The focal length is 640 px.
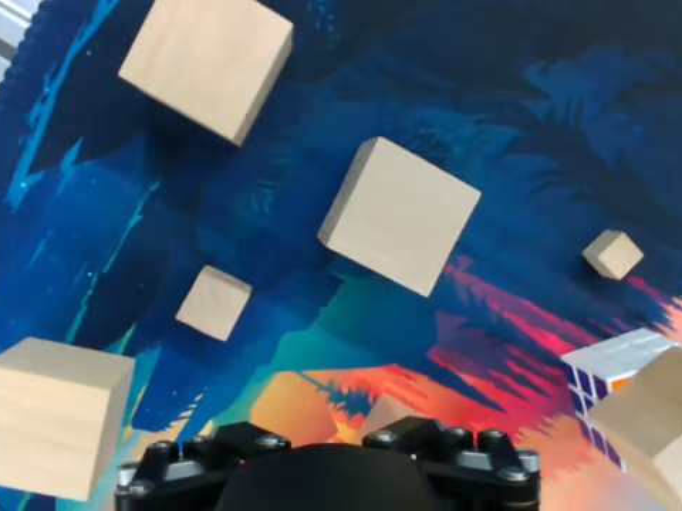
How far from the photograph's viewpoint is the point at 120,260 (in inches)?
14.33

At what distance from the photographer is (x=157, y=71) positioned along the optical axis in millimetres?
298

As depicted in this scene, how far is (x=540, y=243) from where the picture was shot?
389mm

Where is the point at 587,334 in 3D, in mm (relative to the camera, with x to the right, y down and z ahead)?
(152, 49, 398)

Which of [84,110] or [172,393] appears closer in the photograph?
[84,110]

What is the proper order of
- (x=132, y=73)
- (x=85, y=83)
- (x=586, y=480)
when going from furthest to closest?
(x=586, y=480)
(x=85, y=83)
(x=132, y=73)

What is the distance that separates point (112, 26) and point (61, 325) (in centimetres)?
16.9

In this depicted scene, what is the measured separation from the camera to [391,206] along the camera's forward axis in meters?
0.32

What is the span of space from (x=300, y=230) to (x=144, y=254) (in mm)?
90

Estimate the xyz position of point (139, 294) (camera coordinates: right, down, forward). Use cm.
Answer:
(-11.6, 2.2, 36.7)

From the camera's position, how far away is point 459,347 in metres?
0.39

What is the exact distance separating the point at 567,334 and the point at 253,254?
19.8cm

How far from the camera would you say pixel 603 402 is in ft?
1.12

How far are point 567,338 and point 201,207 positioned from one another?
0.23m

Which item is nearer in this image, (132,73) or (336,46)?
(132,73)

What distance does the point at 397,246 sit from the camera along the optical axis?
31.8cm

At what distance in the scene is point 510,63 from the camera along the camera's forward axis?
1.228 feet
